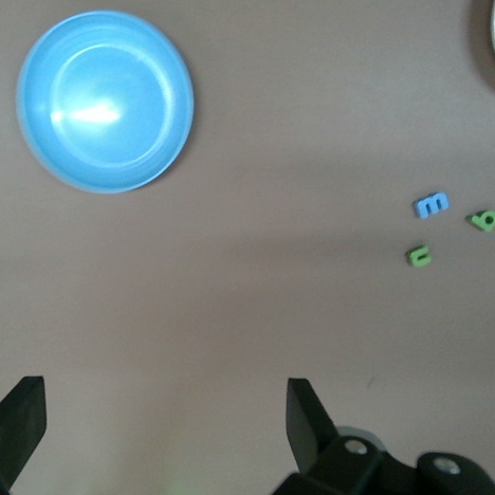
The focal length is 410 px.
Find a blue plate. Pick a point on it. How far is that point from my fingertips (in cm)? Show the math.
Where the fingertips would meet: at (165, 400), depth ~ 16.4 cm
Blue plate: at (105, 90), depth ~ 48.5 cm
Ahead = object depth - fingertip depth = 48.5 - 16.4 = 32.1 cm
Right of the fingertips ~ -9.2 cm
Down from the fingertips ~ -24.7 cm
Total distance = sqrt(ahead**2 + right**2 + down**2) = sqrt(32.1**2 + (-9.2)**2 + (-24.7)**2) = 41.5 cm
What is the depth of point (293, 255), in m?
0.543
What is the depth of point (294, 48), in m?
0.480
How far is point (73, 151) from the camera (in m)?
0.500
